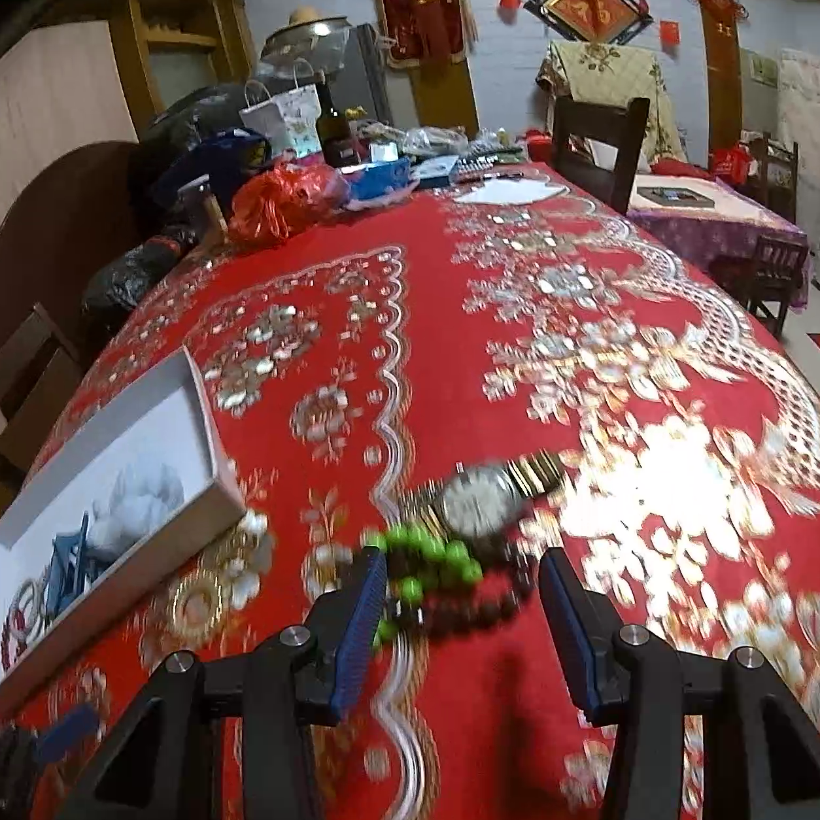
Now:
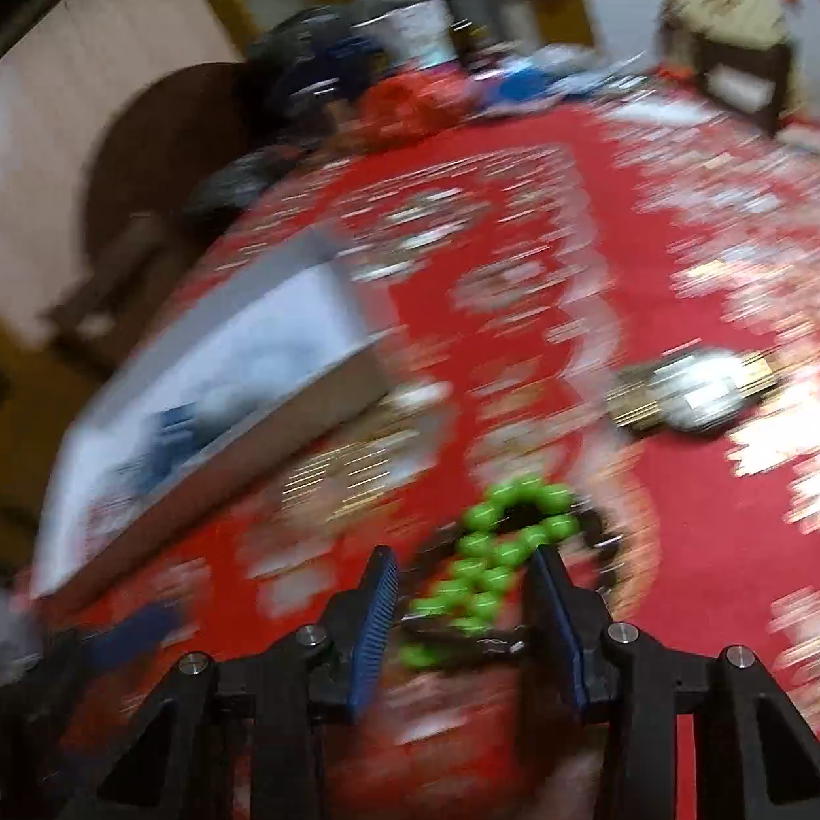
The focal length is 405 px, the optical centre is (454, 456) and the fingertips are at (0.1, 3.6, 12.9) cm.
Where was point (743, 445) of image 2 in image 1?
[530, 539]
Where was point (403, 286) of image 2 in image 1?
[246, 416]
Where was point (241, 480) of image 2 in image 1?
[132, 598]
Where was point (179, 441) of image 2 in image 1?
[78, 559]
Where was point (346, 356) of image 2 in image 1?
[207, 484]
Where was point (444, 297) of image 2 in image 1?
[282, 425]
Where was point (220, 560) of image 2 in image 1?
[125, 667]
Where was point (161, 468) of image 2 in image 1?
[66, 585]
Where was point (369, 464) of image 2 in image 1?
[228, 582]
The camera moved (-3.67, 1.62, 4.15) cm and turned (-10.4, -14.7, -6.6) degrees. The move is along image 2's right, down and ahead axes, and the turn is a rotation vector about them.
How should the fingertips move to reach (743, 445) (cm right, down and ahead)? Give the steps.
In image 1: (530, 539)
Lens distortion: too large to triangulate
Depth ≈ 12.5 cm
Right of the camera ≈ 11.0 cm
Down from the camera ≈ -0.4 cm
From the fingertips = (right, down, depth) - fingertips = (11.0, -0.4, 12.5) - (0.1, 3.6, 12.9) = (10.9, -4.0, -0.4) cm
Between the fingers? no
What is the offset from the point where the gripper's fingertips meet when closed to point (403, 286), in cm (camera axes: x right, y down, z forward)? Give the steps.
In image 1: (246, 416)
Lens distortion: too large to triangulate
Depth ≈ 24.4 cm
Right of the camera ≈ -3.3 cm
Down from the camera ≈ -11.0 cm
From the fingertips = (right, down, depth) - fingertips = (-3.3, -11.0, 24.4) - (0.1, 3.6, 12.9) = (-3.4, -14.6, 11.5) cm
Between the fingers? no
